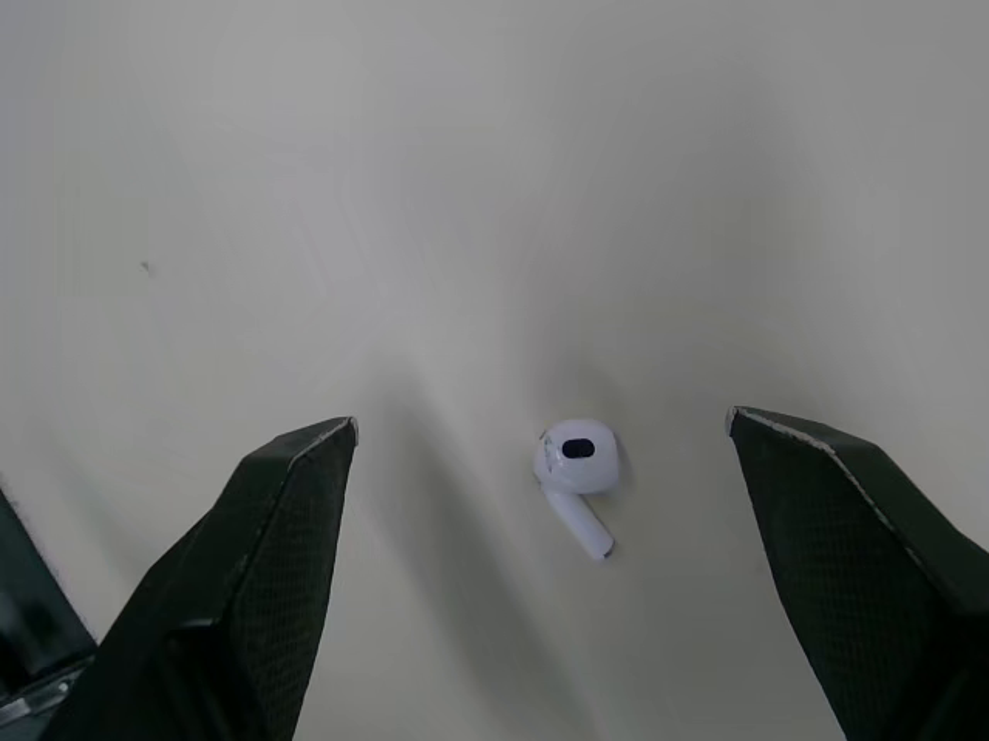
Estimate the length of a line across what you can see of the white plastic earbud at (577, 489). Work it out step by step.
True size ≈ 2.7 cm
Opposite edges: (577, 420), (577, 537)
Size in the image = 537 - 420 = 117 px
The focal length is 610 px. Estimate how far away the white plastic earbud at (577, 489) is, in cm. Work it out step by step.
Depth = focal length × true size / size in the image = 610 × 2.7 / 117 = 14.1 cm
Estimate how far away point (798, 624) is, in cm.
8.0
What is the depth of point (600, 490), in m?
0.132
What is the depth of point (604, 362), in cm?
12.8
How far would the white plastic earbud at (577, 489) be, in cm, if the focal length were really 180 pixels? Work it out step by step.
Depth = focal length × true size / size in the image = 180 × 2.7 / 117 = 4.2 cm
